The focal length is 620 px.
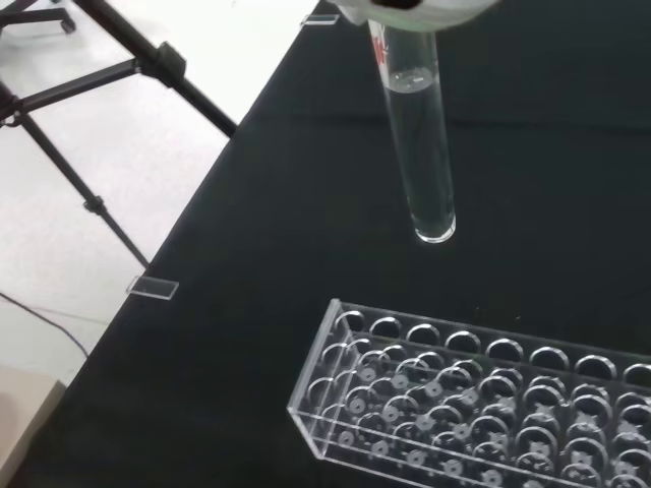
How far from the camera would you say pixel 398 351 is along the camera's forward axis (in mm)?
428

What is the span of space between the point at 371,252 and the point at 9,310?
5.084 feet

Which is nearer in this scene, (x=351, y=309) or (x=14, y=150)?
(x=351, y=309)

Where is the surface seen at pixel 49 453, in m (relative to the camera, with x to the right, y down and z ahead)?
(-0.206, 0.155, 0.462)

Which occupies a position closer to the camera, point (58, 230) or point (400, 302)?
point (400, 302)

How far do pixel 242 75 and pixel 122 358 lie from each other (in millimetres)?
1736

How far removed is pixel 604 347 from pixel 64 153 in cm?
207.5

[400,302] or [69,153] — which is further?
[69,153]

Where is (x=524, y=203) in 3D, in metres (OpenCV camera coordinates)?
(0.162, -0.034, 0.517)

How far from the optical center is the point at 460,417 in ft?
1.316

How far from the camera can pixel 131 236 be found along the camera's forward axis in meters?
1.786

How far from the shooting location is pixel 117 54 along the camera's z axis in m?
2.404

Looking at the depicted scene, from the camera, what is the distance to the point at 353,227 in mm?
543

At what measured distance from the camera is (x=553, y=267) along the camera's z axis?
1.540 feet

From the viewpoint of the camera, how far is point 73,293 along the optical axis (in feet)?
5.657

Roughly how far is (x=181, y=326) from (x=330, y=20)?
458 millimetres

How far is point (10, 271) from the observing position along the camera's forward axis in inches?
72.50

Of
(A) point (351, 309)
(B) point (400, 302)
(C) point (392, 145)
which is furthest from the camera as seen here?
(C) point (392, 145)

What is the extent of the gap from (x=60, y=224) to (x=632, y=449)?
1.865 metres

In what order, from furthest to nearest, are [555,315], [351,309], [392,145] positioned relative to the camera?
[392,145], [555,315], [351,309]

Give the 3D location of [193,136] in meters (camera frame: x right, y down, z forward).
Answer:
(-0.440, -0.355, 2.036)

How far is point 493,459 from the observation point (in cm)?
38.1

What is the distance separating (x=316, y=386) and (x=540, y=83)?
0.401 metres
